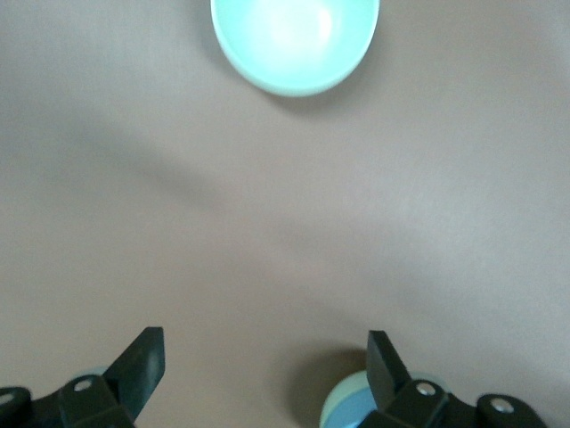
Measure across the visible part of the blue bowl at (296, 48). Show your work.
Real size ~ 12.0 cm
Edge pixels: (222, 48), (367, 48)
Size in pixels = 367 - 222 = 145 px
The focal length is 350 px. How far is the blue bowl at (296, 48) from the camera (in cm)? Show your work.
Depth = focal length * real size / size in pixels = 350 * 12.0 / 145 = 29.0 cm
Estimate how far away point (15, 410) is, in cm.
9.4
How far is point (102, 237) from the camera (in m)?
0.36
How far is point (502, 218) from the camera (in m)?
0.38
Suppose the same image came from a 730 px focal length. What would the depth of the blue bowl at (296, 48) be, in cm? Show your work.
Depth = focal length * real size / size in pixels = 730 * 12.0 / 145 = 60.4 cm
